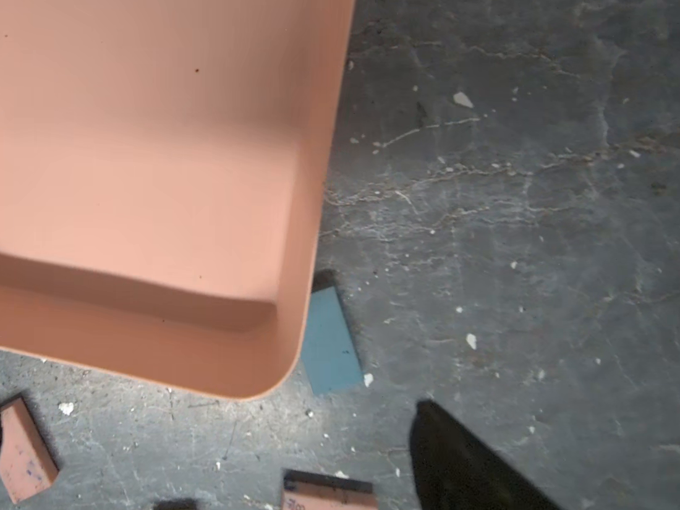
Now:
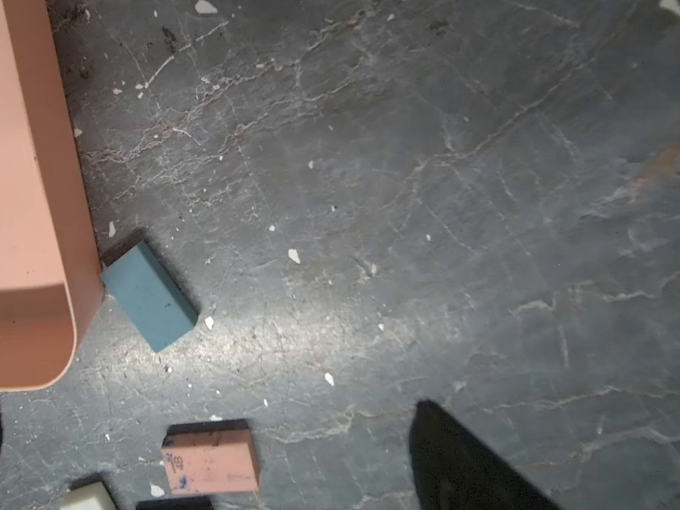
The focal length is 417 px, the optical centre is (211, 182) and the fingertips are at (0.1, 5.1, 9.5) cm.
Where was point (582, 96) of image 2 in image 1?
out of view
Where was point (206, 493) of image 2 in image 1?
out of view
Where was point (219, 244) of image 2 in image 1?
[404, 309]
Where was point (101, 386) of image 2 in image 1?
[231, 411]
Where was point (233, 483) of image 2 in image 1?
out of view
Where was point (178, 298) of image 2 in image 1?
[354, 347]
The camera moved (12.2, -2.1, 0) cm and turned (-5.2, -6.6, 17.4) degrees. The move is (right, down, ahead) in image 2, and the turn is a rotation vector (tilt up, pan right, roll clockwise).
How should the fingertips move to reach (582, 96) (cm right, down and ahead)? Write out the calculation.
In image 1: out of view, so can't triangulate
Depth ≈ 15.6 cm
Right of the camera ≈ 14.0 cm
Down from the camera ≈ -3.0 cm
From the fingertips = (right, down, depth) − fingertips = (14.0, -3.0, 15.6) − (0.1, 5.1, 9.5) = (13.9, -8.1, 6.1) cm
If I closed now, would that point be between the fingertips? no
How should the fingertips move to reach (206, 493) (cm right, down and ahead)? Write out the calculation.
In image 1: out of view, so can't triangulate
Depth ≈ 20.6 cm
Right of the camera ≈ -0.2 cm
Down from the camera ≈ 14.4 cm
From the fingertips = (right, down, depth) − fingertips = (-0.2, 14.4, 20.6) − (0.1, 5.1, 9.5) = (-0.3, 9.3, 11.1) cm
If I closed now, would that point be between the fingertips? no
